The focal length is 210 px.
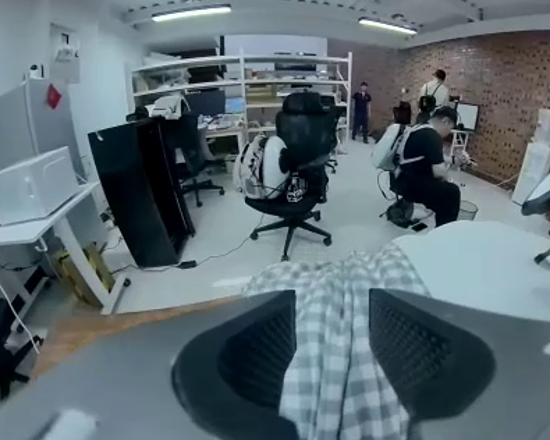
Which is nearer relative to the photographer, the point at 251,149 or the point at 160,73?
the point at 251,149

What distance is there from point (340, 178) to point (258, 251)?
1.59 m

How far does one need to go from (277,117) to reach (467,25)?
153.65 inches

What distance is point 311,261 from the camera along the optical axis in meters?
1.48

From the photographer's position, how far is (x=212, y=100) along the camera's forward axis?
8.941 ft

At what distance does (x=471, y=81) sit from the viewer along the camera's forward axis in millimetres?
1998

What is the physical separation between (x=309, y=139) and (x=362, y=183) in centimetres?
131.6

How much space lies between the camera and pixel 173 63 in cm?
276.4

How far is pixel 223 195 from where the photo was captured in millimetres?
2508

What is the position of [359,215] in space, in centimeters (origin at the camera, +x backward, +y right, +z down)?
(-187.5, 79.0, -3.3)

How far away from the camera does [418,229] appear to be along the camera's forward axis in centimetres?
155.6

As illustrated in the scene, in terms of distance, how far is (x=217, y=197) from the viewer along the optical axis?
2.49 meters

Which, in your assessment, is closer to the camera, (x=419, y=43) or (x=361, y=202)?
(x=361, y=202)

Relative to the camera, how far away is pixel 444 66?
2.38 metres

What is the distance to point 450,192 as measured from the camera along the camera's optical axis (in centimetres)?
115.4

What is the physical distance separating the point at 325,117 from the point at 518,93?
3.10 metres

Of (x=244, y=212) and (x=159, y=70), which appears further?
(x=159, y=70)

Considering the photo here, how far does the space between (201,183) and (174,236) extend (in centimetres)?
108.0

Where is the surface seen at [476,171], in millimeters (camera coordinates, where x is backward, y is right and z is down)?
(-2361, 3235, -693)

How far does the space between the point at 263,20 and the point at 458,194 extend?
404.4 centimetres

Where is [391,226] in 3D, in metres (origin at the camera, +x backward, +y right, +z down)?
(-1.654, 1.005, 0.079)
